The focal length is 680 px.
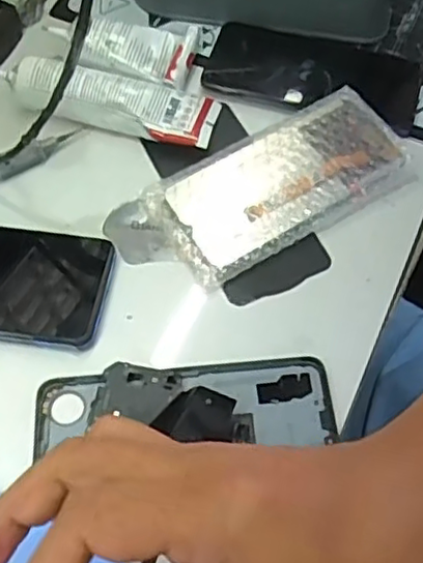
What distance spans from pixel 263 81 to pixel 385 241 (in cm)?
22.1

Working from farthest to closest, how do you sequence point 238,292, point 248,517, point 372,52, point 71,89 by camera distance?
1. point 372,52
2. point 71,89
3. point 238,292
4. point 248,517

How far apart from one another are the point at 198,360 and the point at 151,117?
0.180m

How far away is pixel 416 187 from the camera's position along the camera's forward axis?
1.518ft

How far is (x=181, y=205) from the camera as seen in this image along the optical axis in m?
0.444

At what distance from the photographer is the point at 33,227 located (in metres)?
0.443

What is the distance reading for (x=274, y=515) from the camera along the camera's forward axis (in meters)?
0.211

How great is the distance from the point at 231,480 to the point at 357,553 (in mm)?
45

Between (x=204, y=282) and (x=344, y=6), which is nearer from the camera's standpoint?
(x=204, y=282)

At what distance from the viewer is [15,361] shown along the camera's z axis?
39.7 cm

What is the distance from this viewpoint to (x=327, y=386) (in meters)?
0.392

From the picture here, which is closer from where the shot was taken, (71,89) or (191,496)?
(191,496)

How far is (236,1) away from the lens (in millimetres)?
554

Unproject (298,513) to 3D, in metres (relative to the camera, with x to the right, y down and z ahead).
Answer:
(0.027, 0.073, 0.213)

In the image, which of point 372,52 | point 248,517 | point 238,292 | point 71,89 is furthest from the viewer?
point 372,52

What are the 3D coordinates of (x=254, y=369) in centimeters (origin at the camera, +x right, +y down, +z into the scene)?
(2.5, 5.1, 39.5)

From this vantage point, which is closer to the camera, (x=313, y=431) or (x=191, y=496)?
(x=191, y=496)

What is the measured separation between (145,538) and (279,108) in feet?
1.182

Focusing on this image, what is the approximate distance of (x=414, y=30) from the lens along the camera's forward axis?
1.793 feet

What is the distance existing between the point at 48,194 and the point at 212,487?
0.976ft

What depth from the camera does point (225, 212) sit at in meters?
0.443

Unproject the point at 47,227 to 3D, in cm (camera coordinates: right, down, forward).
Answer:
(-10.6, -3.5, 44.6)

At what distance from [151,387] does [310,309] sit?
4.26 inches
